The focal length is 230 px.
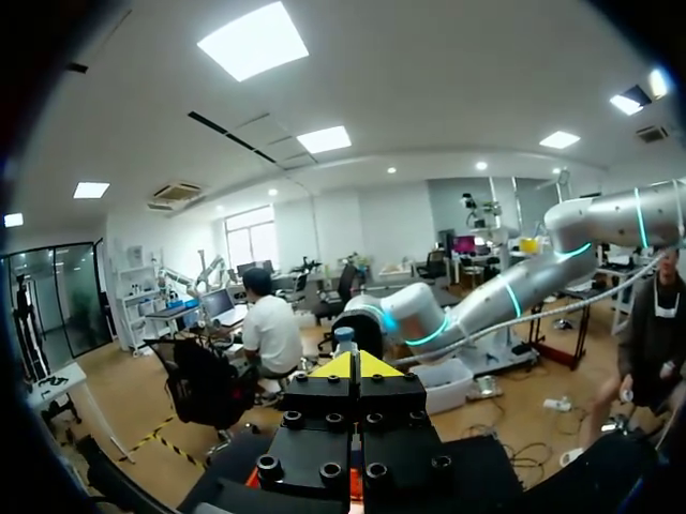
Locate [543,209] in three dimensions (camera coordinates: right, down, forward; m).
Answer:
(4.909, -1.519, 4.211)

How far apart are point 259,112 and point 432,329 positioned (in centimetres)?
229.4

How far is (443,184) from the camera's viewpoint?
473.1 cm

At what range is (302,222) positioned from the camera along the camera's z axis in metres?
5.092

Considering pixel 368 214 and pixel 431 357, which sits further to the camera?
pixel 368 214

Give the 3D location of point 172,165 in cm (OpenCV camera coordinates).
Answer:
(-231.6, -130.9, 197.9)

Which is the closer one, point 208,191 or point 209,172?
point 209,172

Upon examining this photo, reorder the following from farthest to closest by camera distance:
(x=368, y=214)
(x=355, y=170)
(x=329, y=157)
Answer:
(x=368, y=214), (x=355, y=170), (x=329, y=157)

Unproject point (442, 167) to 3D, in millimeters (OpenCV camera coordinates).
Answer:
(1702, -1942, 3860)

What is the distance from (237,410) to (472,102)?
3.287 meters

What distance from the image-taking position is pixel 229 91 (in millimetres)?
1206

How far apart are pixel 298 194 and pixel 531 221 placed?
568.7 centimetres

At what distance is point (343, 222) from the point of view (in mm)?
4970

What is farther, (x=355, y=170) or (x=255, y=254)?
(x=255, y=254)

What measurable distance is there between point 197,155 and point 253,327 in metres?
2.248

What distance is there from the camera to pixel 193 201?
3.568 m

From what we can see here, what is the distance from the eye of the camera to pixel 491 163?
3.516 m

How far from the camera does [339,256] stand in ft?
16.481

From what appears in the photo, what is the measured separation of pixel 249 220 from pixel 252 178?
214.8cm

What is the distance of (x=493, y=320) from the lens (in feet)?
1.230

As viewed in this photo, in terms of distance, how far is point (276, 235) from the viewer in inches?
204.23

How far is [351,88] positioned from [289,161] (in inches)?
71.18

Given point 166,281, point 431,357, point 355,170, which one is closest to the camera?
point 431,357
